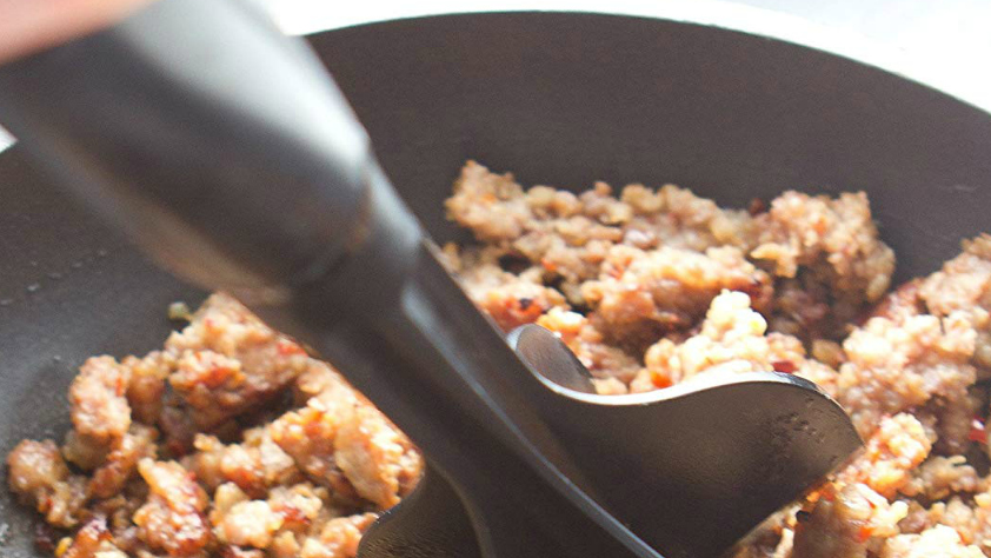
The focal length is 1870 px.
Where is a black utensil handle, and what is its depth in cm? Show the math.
Position in the image: (199, 135)
Endpoints: (35, 53), (365, 223)
Size in the image = √((365 - 35)² + (223 - 53)²) = 371 px
True size ≈ 3.8 cm
Depth = focal length · true size / size in the image = 1870 · 3.8 / 371 = 19.2 cm
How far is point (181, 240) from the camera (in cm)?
19.8
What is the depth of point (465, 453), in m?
0.266
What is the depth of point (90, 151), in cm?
18.8
